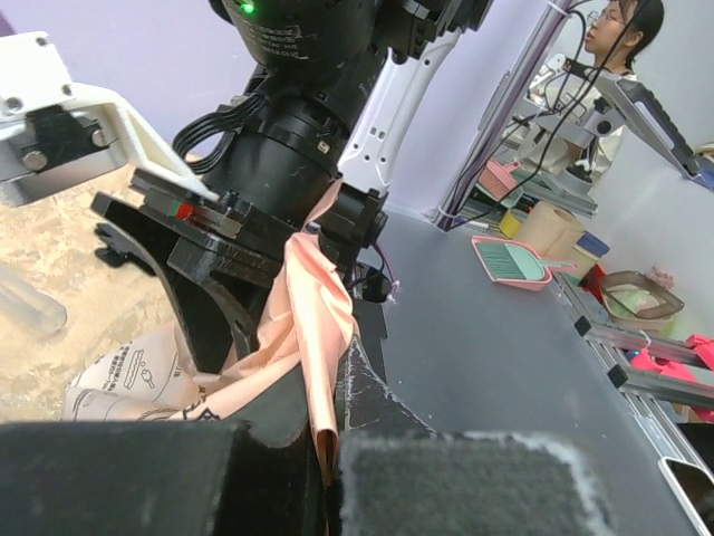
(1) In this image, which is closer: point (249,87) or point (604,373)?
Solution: Point (249,87).
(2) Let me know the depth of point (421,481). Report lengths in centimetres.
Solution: 3.1 centimetres.
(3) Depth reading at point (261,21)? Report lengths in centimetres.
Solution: 14.7 centimetres.
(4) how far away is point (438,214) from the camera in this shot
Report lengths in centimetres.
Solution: 88.5 centimetres.
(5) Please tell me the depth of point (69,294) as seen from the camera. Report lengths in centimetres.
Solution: 42.6 centimetres.
